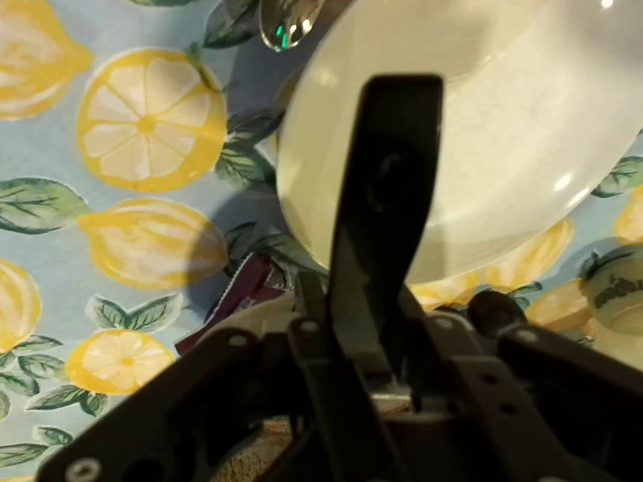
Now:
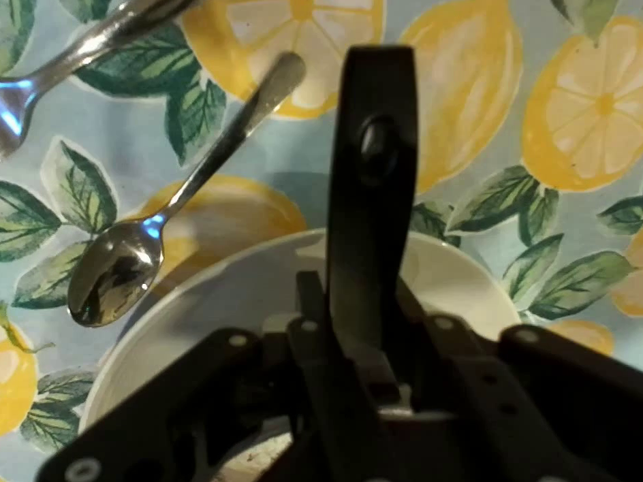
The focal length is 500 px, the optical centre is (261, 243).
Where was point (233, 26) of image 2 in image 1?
out of view
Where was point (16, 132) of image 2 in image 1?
out of view
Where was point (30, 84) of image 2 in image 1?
out of view
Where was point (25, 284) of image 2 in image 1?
[212, 28]
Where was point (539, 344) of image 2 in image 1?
on the gripper
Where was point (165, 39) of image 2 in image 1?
out of view
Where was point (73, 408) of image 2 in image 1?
[255, 149]
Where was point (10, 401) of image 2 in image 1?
[206, 146]
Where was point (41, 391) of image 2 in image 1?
[229, 134]
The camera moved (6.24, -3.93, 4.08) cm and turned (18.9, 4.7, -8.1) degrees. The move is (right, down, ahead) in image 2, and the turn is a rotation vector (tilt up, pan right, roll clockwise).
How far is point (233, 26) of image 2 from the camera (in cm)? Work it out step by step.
In image 1: out of view, so can't triangulate
Depth by eye ≈ 17.7 cm
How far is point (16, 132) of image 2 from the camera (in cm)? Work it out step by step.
In image 1: out of view, so can't triangulate
Depth by eye ≈ 17.6 cm
